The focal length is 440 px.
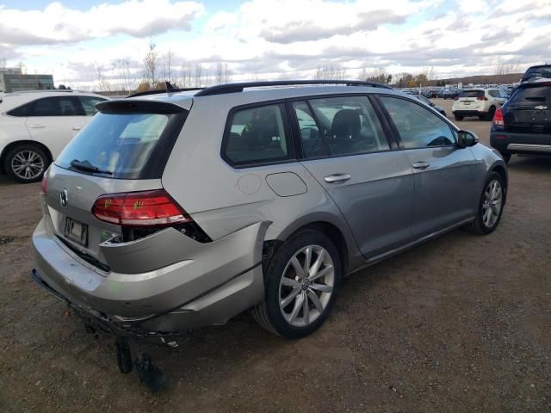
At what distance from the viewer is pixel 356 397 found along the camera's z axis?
2432mm

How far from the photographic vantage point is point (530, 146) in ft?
25.8

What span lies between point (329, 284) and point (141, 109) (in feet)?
5.60

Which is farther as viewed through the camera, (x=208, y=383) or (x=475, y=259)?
(x=475, y=259)

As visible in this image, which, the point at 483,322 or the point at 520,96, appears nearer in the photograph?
the point at 483,322

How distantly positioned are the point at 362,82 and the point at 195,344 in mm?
2494

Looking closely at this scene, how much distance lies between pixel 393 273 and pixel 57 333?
2783 mm

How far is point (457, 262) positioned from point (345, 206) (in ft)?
5.74

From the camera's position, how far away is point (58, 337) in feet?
10.1

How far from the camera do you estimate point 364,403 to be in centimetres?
238

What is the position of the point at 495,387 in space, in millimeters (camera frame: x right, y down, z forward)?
(1240, 1021, 2473)

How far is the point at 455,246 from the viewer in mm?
4586

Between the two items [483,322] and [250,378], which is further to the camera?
[483,322]

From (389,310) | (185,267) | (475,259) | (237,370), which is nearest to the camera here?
(185,267)

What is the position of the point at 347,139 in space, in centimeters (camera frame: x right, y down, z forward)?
(54, -50, 331)

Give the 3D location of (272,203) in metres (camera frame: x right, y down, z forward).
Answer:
(-0.02, -0.02, 2.62)

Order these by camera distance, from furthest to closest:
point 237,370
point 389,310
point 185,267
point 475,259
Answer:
point 475,259 → point 389,310 → point 237,370 → point 185,267

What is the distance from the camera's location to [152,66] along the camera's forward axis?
27281mm

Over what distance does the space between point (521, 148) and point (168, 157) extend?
766 centimetres

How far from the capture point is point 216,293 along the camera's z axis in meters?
2.42

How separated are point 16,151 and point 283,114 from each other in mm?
6854

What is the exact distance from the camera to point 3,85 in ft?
124

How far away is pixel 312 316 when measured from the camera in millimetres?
3027
